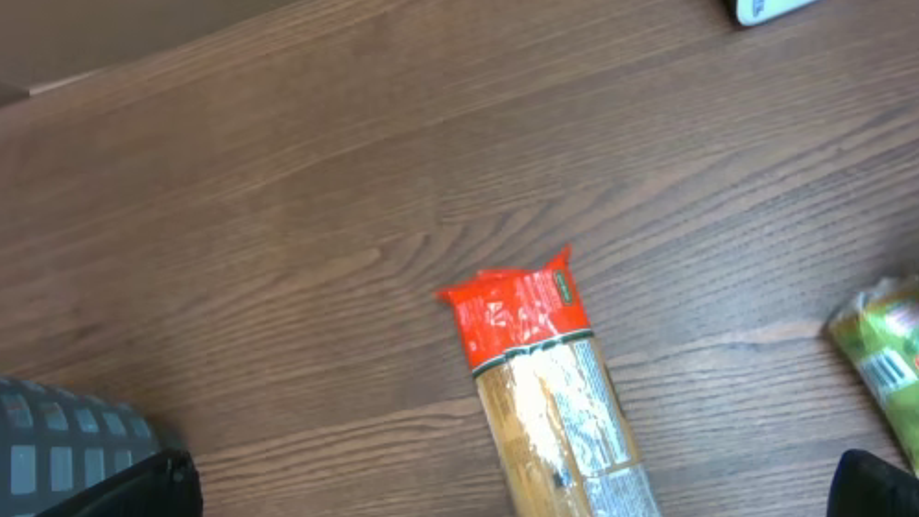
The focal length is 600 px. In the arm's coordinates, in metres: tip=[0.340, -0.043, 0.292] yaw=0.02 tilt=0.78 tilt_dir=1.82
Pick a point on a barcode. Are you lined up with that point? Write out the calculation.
Barcode: pixel (884, 370)
Spot straight below the gripper: (600, 465)
Offset right in the image ≈ 0.157 m
Offset up in the image ≈ 0.052 m
Image right, in the arm's axes = (cos(yaw), sin(yaw)) = (cos(0.02), sin(0.02)) = (1.000, 0.020)
Image up, in the arm's axes = (-sin(yaw), cos(yaw)) = (-0.020, 1.000)
Move = offset right × image right + offset up × image up = 0.157 × (1.000, 0.020) + 0.052 × (-0.020, 1.000) = (0.156, 0.055) m
New position = tip + move = (0.340, -0.043) + (0.156, 0.055) = (0.496, 0.012) m
Distance to move = √(0.156² + 0.055²) = 0.165 m
Lined up (within 0.02 m)? 0.165 ≥ 0.02, so no
